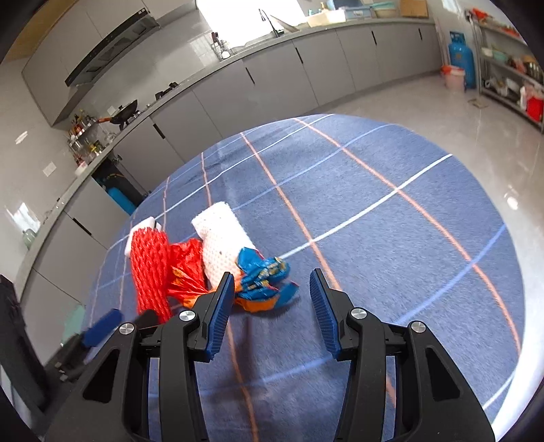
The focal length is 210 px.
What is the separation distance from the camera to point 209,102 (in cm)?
135.3

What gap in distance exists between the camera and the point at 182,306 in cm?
18.7

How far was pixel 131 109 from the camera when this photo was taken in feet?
4.368

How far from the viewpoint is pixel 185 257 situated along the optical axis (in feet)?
0.635

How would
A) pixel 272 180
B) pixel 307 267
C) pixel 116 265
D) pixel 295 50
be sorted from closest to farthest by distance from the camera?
pixel 307 267 < pixel 272 180 < pixel 116 265 < pixel 295 50

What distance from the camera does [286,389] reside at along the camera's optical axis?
0.340 feet

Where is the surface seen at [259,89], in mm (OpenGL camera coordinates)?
(-73, 1028, -1385)

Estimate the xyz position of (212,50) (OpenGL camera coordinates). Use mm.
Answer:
(-540, 1654, -1454)

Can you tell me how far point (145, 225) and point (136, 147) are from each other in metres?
1.539

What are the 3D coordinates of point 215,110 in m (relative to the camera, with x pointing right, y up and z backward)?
(-0.411, 0.864, -1.411)

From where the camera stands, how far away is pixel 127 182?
1.528m

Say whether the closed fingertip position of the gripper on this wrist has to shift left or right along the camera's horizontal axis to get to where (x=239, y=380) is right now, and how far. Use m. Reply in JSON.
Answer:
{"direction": "left", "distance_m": 0.022}

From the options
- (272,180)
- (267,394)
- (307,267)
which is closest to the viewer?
(267,394)

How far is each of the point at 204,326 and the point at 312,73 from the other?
6.098 ft

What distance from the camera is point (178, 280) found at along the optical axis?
17.9cm

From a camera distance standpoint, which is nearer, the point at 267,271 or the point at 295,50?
the point at 267,271

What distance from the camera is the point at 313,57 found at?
1277mm

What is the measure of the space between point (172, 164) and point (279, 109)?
0.992 m

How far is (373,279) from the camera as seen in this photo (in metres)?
0.127

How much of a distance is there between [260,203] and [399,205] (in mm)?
146

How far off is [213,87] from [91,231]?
1270 mm

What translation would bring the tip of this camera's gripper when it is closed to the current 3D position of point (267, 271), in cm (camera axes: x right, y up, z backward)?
(-0.2, 0.5, -0.8)

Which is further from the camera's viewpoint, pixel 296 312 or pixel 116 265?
pixel 116 265

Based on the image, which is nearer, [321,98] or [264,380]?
[264,380]

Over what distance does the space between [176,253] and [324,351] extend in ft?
0.516

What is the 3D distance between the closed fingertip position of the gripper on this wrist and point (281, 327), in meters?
0.039

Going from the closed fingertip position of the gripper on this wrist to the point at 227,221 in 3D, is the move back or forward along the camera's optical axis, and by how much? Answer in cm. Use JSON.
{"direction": "forward", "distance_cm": 8.1}
